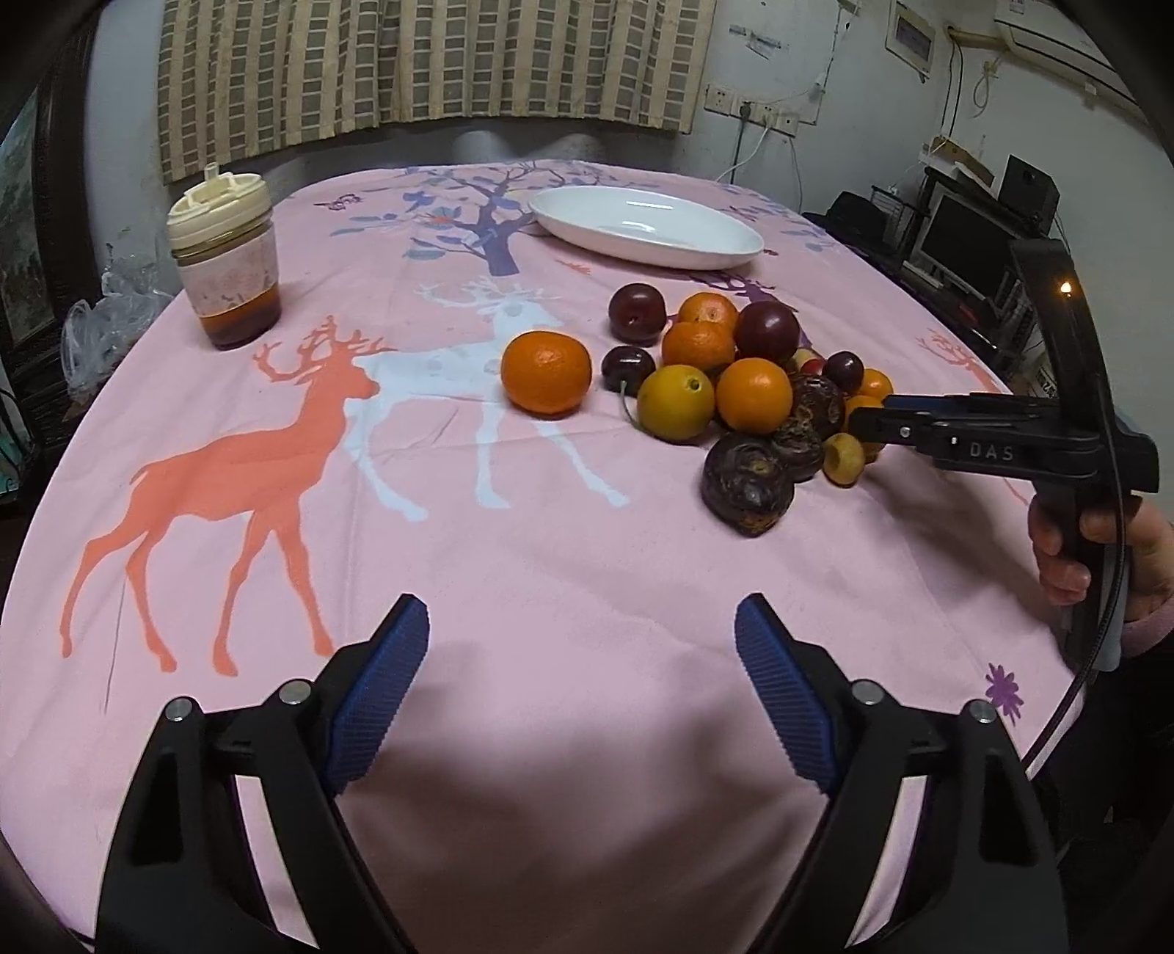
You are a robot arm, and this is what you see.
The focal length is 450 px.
(1) Where would you grab the jar, its left or right side, to pull it out toward the nearest side edge of the image?
Solution: left
(2) Were the jar exchanged with an item placed at the very middle of the picture, in which direction, left or right, would the jar be carried?
Solution: right
(3) Which side of the dark wrinkled fruit at (x=748, y=488) is the inner side, facing the tangerine at (x=544, y=365), in the image, right or left?
Solution: left
